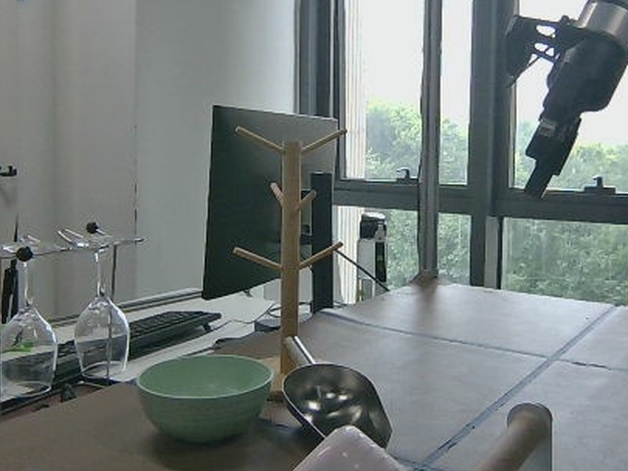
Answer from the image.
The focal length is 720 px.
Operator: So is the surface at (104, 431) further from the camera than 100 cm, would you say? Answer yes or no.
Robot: no
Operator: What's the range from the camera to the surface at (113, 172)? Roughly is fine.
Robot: 250 cm
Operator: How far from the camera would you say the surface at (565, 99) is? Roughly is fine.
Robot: 71 cm
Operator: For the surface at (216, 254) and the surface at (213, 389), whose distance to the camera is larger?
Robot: the surface at (216, 254)
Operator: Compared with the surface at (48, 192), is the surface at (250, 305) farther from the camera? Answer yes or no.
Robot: no
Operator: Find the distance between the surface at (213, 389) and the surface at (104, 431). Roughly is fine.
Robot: 11 cm
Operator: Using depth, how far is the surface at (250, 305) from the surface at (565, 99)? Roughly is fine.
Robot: 112 cm
